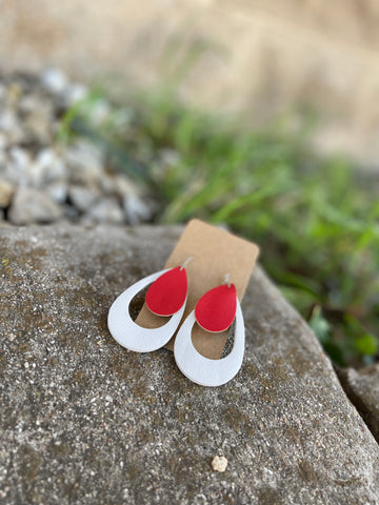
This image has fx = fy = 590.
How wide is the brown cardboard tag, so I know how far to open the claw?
5.4 centimeters, roughly.
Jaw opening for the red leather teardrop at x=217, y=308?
I'd put it at 2.3 centimeters.
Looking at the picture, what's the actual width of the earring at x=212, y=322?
Around 3.8 centimeters, I'd say.
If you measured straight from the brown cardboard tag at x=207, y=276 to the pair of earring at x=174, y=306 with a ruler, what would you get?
Close to 4.1 centimeters.
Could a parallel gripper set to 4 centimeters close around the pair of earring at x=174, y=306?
no
